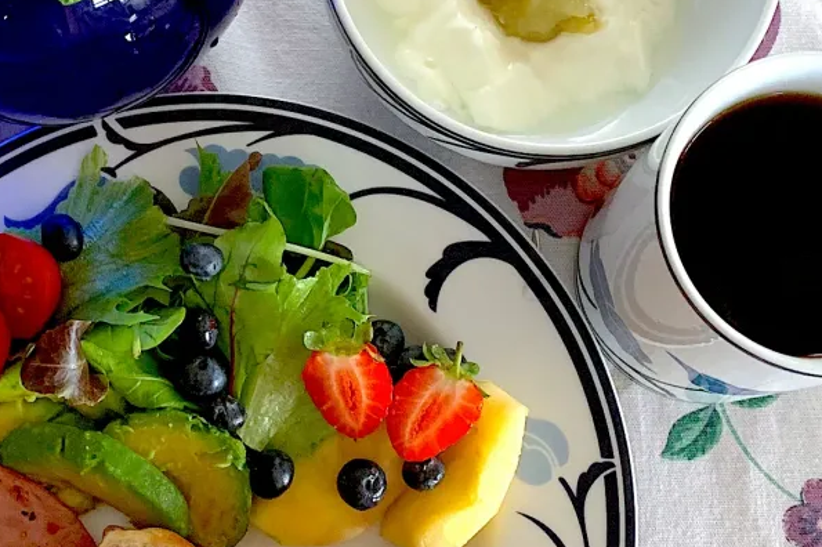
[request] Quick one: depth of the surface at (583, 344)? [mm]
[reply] 577 mm.
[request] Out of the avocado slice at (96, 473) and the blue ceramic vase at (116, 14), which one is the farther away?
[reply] The avocado slice.
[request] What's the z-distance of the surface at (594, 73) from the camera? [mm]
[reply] 547 mm.
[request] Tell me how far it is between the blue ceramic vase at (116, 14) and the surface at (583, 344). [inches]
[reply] 7.6 in.
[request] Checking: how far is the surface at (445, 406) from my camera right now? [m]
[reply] 0.556 m.
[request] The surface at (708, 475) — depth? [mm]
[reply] 600 mm.
